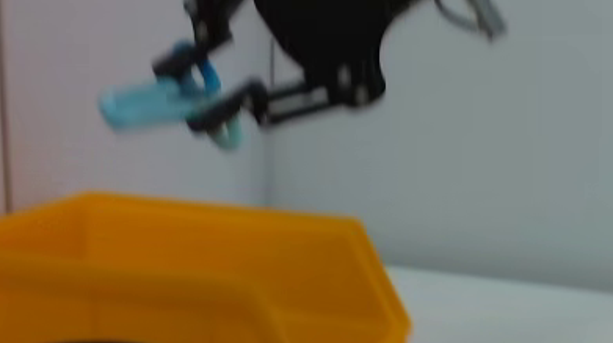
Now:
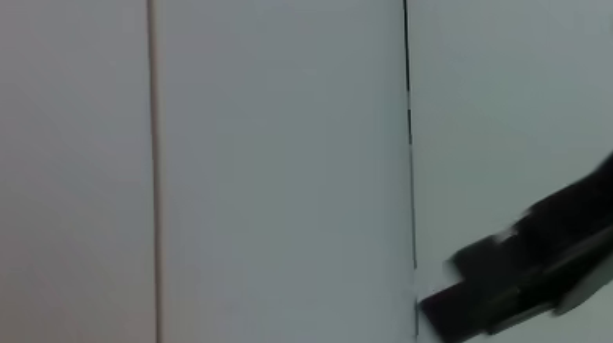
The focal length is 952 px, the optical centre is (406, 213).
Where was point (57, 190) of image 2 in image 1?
out of view
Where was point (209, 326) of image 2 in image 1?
[56, 63]
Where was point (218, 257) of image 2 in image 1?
out of view
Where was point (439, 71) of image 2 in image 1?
out of view
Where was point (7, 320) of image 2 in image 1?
out of view
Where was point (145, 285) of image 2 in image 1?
out of view
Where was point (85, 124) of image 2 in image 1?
out of view
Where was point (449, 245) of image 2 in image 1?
out of view
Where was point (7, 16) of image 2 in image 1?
out of view
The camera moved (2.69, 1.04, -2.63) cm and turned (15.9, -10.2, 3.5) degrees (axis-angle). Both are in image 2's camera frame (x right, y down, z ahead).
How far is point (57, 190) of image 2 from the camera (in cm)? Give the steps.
Match in image 1: out of view, so can't triangulate
Depth by eye ≈ 52.2 cm
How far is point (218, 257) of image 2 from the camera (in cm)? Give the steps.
Match in image 1: out of view, so can't triangulate
Depth by eye ≈ 65.3 cm
